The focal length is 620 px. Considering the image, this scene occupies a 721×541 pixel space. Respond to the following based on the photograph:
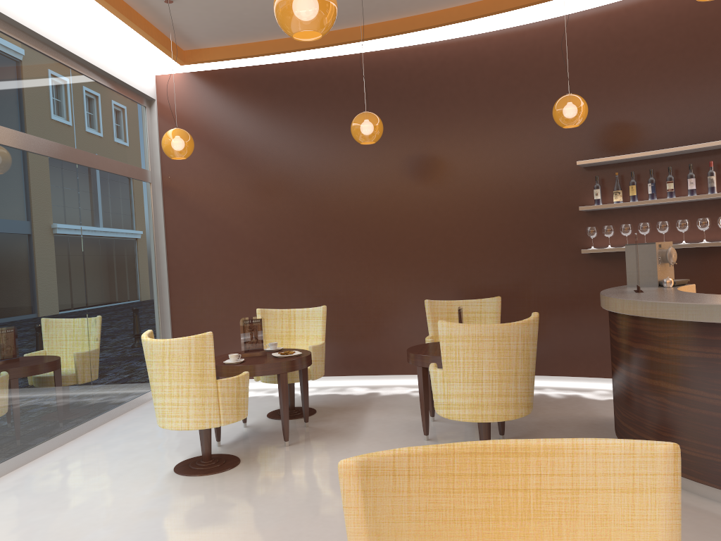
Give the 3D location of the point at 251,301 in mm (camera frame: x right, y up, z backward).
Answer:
(-1294, -364, -7426)

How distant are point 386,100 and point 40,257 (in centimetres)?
394

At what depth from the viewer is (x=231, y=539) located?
332 cm

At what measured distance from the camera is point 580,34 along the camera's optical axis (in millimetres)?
6280

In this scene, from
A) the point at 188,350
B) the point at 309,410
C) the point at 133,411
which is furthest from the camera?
the point at 133,411

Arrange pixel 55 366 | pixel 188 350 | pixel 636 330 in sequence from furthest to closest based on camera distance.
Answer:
1. pixel 55 366
2. pixel 188 350
3. pixel 636 330

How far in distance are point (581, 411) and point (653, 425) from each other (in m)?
1.73

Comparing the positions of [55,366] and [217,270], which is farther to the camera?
[217,270]

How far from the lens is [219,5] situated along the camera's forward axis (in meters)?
6.09

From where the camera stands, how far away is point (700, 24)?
18.5 feet

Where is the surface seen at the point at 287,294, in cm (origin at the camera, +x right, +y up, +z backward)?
(-86, -28, -736)

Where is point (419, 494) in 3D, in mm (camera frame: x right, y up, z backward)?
(138, -519, -1446)

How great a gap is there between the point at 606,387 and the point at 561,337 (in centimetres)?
65

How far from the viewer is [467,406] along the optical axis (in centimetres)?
404

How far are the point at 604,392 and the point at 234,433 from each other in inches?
140

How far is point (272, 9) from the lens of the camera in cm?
627

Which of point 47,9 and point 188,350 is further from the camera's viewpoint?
point 47,9

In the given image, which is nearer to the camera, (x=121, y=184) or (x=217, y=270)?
(x=121, y=184)

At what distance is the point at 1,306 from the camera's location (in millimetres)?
4736

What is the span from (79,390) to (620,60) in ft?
19.7

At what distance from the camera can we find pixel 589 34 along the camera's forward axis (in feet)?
20.5

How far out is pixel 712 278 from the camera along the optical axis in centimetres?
567

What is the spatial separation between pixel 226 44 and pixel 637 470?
6.90 metres
